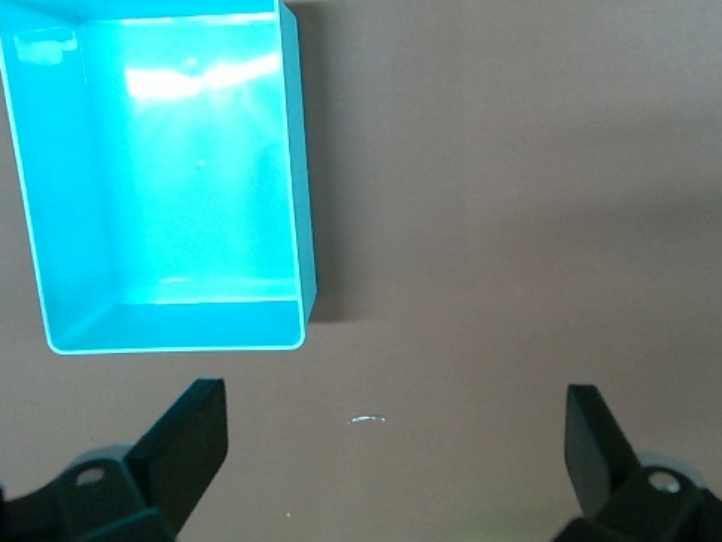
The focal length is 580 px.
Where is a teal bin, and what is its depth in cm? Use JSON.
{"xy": [155, 99], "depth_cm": 58.9}
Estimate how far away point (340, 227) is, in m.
0.61
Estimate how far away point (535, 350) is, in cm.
63.7
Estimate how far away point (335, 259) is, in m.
0.62
